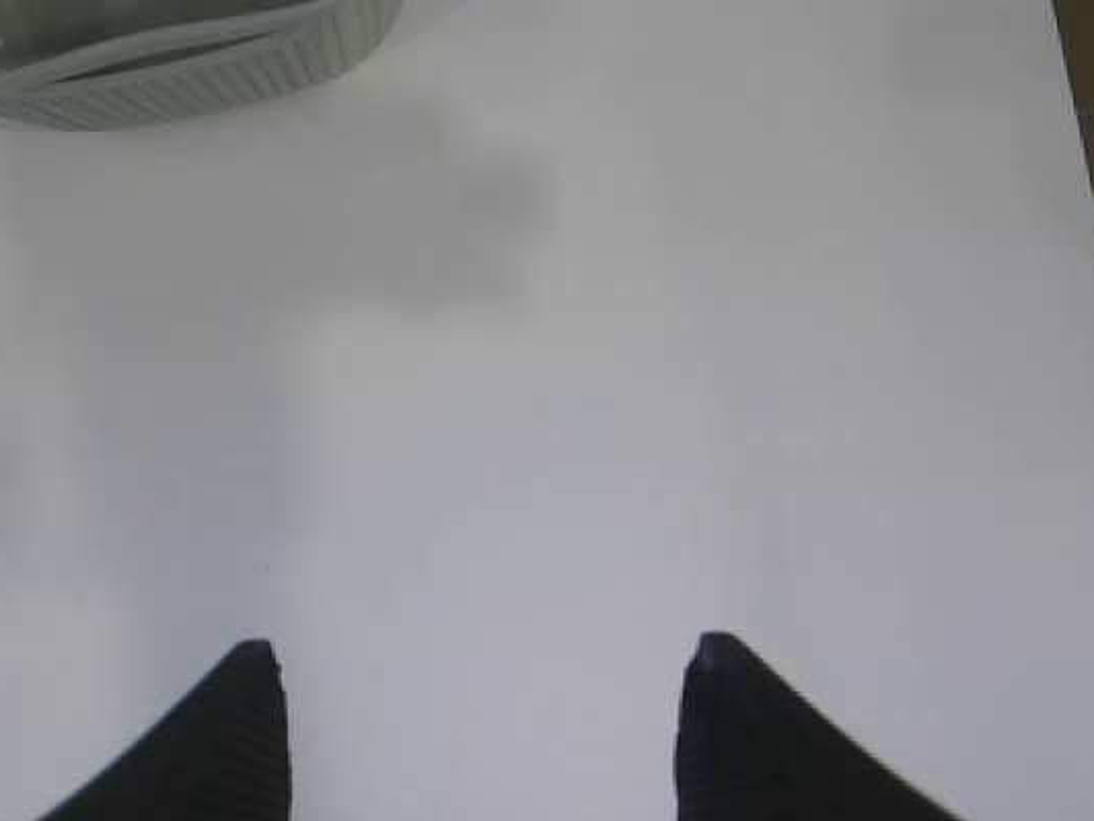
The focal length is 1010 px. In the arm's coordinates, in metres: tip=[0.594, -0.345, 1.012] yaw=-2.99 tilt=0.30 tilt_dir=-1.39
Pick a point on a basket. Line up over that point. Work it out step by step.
Basket: pixel (134, 50)
Where the gripper would land: (470, 447)
Error right in the picture ≈ -0.077 m
Error up in the picture ≈ 0.103 m
Picture right, in the arm's axes = (cos(yaw), sin(yaw)) = (cos(-2.99), sin(-2.99)) = (-0.989, -0.151)
Picture up, in the arm's axes = (-sin(yaw), cos(yaw)) = (0.151, -0.989)
Move = error right · picture right + error up · picture up = -0.077 · (-0.989, -0.151) + 0.103 · (0.151, -0.989) = (0.092, -0.090) m
Goal = tip + move = (0.594, -0.345) + (0.092, -0.090) = (0.686, -0.435) m
Distance to move = √(0.092² + (-0.090)²) = 0.129 m
Already lined up (within 0.02 m)? 0.129 ≥ 0.02, so no
